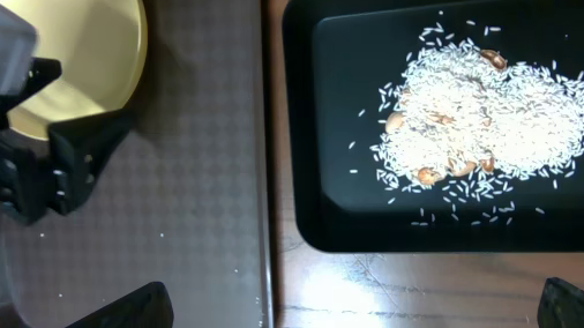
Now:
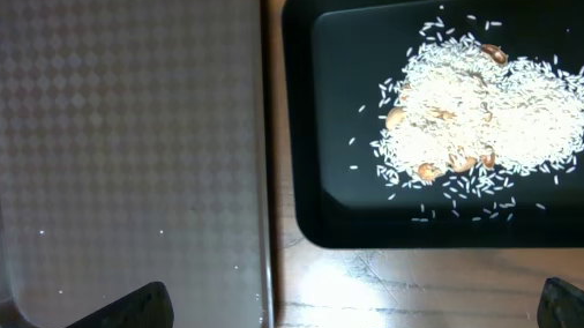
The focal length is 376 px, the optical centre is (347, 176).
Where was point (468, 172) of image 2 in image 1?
[467, 176]
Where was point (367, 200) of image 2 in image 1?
[367, 204]
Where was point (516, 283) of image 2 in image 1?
[515, 287]
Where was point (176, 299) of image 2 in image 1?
[175, 301]
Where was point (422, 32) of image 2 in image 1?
[422, 38]
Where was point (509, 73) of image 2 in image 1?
[508, 78]
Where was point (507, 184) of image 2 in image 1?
[506, 188]
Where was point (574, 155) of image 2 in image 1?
[573, 159]
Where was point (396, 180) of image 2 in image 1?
[396, 184]
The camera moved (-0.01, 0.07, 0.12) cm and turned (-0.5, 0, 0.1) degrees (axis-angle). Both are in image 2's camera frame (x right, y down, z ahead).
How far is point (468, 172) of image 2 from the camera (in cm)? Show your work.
In image 1: (467, 176)
Lens distortion: small
Without the rotation = (467, 176) rotated by (0.5, 0, -0.1) degrees = (467, 173)
Parallax in x = 467 − 468 = -1 px, too small to triangulate
Depth ≈ 28.2 cm
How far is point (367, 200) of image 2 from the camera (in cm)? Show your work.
In image 1: (367, 204)
Lens distortion: small
Without the rotation = (367, 204) rotated by (0.5, 0, -0.1) degrees = (367, 201)
Parallax in y = 201 − 200 = 1 px, too small to triangulate
Depth ≈ 30.1 cm
